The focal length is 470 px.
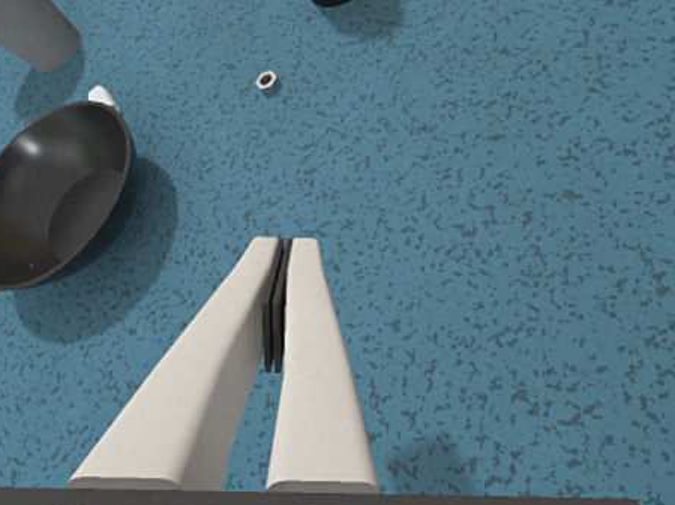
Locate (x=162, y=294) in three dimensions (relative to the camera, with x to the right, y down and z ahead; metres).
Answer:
(-0.099, 0.024, 0.266)

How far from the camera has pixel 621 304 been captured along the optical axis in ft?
0.602

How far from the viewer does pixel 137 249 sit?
0.940ft

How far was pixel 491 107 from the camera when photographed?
237mm

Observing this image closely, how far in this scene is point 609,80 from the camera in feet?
0.722

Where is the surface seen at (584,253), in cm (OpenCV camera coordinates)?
(10.3, 0.0, 19.5)

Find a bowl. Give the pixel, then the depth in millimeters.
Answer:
[51,200], 322 millimeters

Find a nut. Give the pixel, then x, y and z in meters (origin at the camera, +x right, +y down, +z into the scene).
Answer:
(267, 83), at (-0.045, -0.110, 0.302)

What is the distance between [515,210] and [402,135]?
0.241ft

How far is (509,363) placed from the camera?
0.624ft

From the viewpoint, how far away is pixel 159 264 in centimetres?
27.6

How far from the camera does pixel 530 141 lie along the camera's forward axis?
0.223 metres

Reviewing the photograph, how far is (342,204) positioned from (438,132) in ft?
0.205

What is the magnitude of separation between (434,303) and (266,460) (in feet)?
0.335

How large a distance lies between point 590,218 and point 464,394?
9.3 cm

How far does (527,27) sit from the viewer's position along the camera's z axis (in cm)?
24.8
